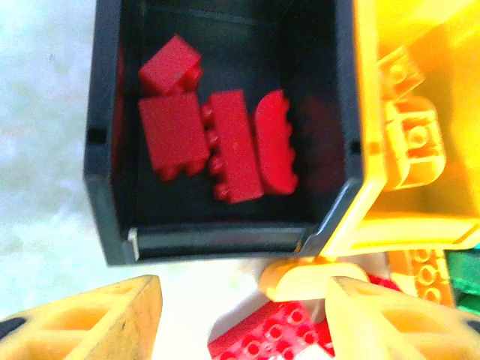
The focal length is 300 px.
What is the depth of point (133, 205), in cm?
17.1
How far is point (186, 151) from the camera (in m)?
0.164
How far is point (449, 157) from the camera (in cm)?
21.5
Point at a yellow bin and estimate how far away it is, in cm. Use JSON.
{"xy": [440, 49], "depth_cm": 22.3}
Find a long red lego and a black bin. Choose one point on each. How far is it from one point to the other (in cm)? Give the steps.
Long red lego: pixel (232, 163), depth ≈ 16.9 cm
Black bin: pixel (260, 46), depth ≈ 21.8 cm
Difference in the image plane ≈ 9.1 cm
Depth difference = 21.8 − 16.9 = 4.9 cm
Straight-line distance = √(difference in the image plane² + depth difference²) = √(9.1² + 4.9²) = 10.3 cm
